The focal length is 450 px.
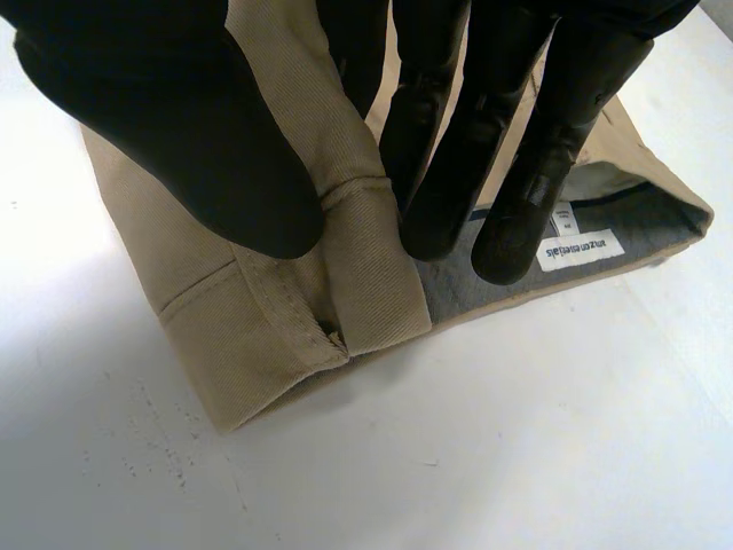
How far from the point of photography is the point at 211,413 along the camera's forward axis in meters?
0.13

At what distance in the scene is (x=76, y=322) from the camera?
12.8 cm

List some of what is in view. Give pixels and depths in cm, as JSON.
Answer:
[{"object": "white label", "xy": [577, 248], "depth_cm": 24.1}]

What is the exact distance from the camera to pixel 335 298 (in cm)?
11.7

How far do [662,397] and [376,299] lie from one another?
19.0 cm

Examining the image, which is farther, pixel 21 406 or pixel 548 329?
pixel 548 329

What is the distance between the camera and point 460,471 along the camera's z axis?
158 mm

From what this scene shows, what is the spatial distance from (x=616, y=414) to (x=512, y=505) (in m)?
0.08

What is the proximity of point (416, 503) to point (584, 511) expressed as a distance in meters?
0.08

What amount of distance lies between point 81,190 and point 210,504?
0.346 feet

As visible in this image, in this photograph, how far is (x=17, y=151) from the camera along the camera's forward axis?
143 mm

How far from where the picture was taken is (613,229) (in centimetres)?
26.0

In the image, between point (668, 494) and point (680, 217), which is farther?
point (680, 217)

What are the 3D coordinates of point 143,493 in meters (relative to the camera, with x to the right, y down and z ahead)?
(-0.057, 0.058, 0.117)

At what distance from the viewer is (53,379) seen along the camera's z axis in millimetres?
120

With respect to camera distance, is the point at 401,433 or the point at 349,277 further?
the point at 401,433

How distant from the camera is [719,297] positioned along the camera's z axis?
28.6 cm

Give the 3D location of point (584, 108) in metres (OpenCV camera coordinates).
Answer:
(0.052, -0.038, 0.106)
